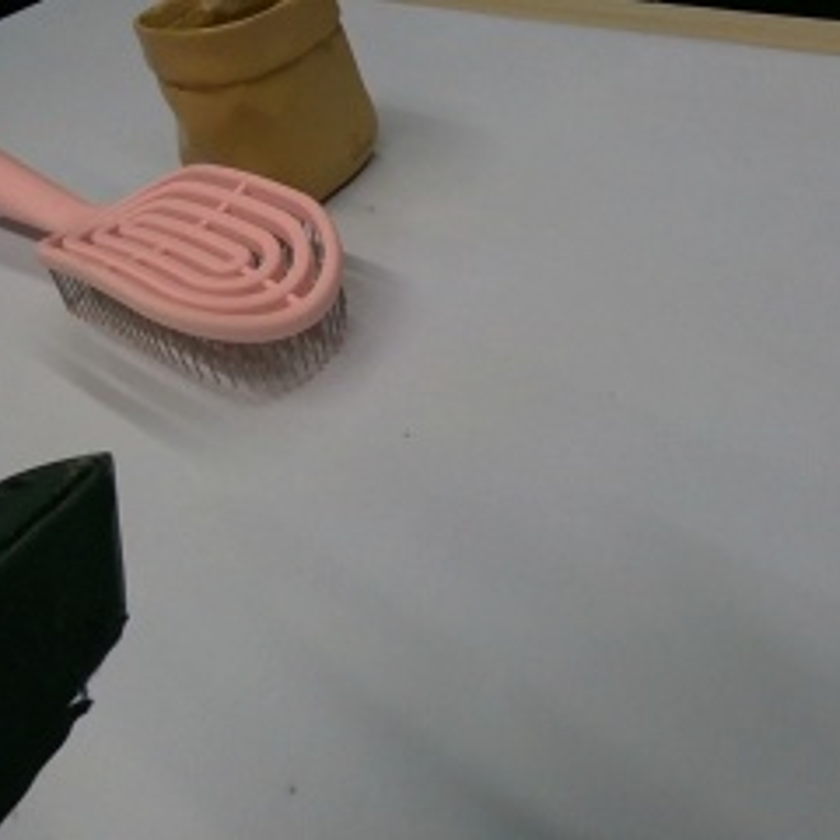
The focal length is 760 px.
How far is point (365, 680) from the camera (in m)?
0.172
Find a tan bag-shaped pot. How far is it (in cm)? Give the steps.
Pixel: (264, 92)
Endpoints: (166, 99), (369, 99)
Apparent size = 369 - 166 = 203 px
Actual size ≈ 8.1 cm
Depth = focal length * actual size / apparent size = 760 * 8.1 / 203 = 30.3 cm
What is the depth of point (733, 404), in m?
0.212
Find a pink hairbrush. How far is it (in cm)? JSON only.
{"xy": [190, 267], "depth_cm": 24.3}
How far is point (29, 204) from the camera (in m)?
0.301
